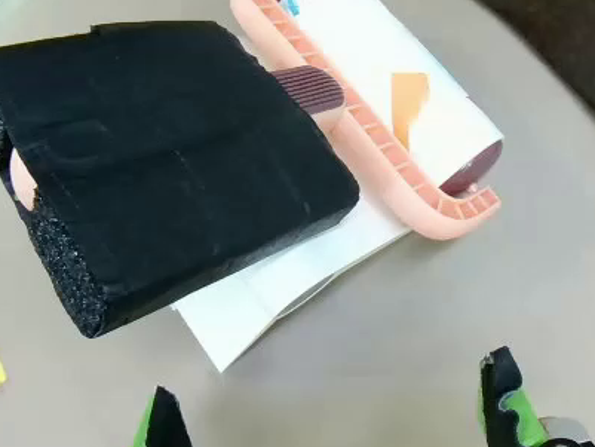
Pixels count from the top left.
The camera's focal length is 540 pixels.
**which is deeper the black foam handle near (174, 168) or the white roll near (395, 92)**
The white roll

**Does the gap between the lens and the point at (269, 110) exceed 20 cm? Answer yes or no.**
No

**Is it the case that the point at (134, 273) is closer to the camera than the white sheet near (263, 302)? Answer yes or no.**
Yes

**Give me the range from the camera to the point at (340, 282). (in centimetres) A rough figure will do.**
24 cm

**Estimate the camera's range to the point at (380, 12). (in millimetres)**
198 mm

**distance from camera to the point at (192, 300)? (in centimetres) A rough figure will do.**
23 cm

